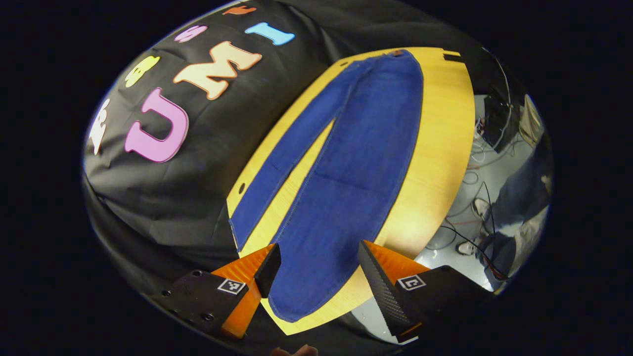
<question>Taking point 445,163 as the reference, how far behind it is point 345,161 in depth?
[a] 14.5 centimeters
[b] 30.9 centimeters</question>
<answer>[a]</answer>
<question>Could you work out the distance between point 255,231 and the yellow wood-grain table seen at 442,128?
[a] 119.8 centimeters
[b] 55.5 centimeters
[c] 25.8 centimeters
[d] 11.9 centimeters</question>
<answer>[b]</answer>
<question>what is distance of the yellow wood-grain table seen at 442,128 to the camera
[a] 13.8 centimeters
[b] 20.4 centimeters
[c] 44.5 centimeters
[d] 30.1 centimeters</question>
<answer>[b]</answer>
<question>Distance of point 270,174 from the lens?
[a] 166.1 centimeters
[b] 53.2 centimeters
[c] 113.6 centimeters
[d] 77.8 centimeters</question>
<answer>[b]</answer>
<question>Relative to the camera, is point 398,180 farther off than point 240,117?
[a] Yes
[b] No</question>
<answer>[b]</answer>
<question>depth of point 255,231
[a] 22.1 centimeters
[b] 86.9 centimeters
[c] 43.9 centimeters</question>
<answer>[c]</answer>
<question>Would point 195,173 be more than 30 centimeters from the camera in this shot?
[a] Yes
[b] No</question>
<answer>[a]</answer>
